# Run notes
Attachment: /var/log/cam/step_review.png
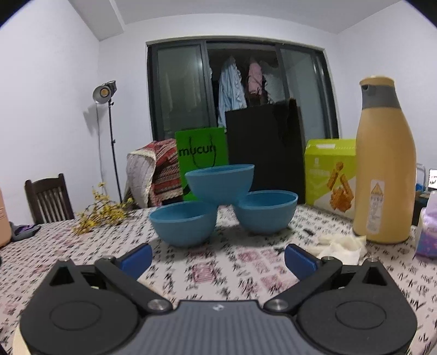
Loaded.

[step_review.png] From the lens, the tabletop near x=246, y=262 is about thirty-three centimetres away.
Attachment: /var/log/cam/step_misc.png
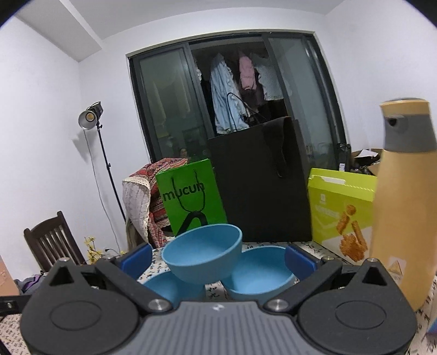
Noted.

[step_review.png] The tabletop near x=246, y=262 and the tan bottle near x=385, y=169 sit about thirty centimetres from each other.
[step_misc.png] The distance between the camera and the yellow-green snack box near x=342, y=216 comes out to thirty-seven centimetres.
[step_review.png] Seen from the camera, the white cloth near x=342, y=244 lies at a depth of twenty-nine centimetres.
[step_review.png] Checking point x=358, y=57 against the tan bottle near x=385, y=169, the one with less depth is the tan bottle near x=385, y=169.
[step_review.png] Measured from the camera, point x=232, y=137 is sixty-eight centimetres away.
